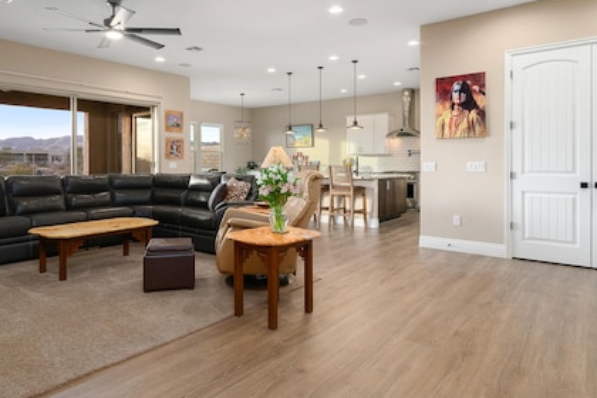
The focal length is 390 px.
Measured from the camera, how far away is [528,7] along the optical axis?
4554 millimetres

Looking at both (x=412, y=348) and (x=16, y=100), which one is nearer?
(x=412, y=348)

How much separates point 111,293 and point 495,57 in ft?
16.4

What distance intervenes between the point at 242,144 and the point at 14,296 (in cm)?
974

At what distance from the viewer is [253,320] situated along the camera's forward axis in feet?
9.78

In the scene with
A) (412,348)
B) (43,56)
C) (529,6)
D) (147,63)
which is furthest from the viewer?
(147,63)

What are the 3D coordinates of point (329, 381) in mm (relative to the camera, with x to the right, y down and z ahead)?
(156, 965, 2202)

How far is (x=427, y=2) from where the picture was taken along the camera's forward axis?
14.6 ft

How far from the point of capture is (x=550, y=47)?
447cm

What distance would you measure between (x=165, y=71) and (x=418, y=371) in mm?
7310

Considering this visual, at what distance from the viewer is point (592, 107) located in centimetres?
435

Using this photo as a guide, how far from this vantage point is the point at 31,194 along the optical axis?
16.7ft

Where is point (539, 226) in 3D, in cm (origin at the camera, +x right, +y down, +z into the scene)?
(279, 30, 475)

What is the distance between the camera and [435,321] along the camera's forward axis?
3034 millimetres

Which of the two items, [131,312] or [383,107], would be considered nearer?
[131,312]

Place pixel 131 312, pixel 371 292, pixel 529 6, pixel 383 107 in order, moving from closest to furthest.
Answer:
pixel 131 312 → pixel 371 292 → pixel 529 6 → pixel 383 107

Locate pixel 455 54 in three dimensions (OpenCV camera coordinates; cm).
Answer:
(204, -189, 503)

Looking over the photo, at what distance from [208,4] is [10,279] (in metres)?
3.64

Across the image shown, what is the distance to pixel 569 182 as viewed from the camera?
4531mm

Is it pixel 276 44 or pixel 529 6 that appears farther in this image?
pixel 276 44

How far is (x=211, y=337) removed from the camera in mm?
2688

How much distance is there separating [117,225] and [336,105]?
815 cm

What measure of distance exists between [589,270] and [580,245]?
275 mm
